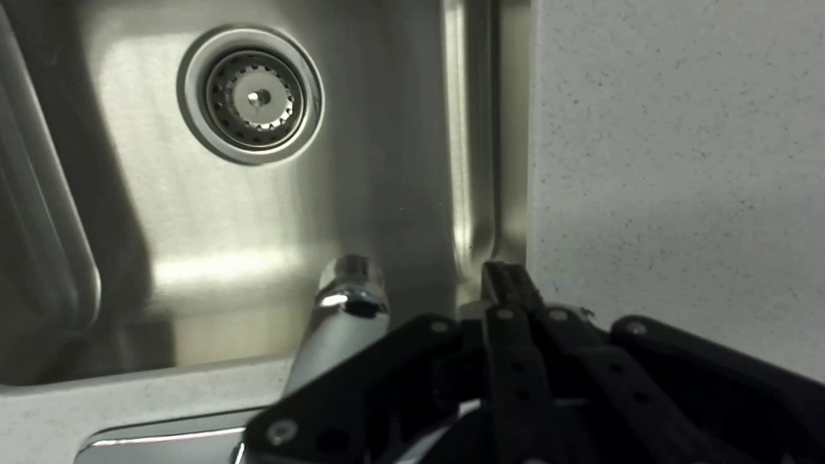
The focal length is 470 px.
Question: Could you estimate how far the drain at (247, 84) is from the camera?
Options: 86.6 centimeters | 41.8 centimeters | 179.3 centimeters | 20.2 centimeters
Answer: 41.8 centimeters

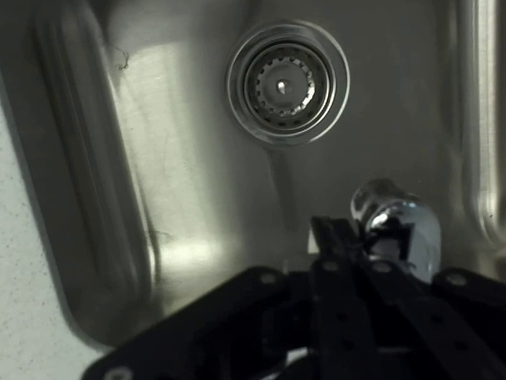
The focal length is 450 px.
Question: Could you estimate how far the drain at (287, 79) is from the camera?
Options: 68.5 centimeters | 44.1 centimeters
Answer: 44.1 centimeters

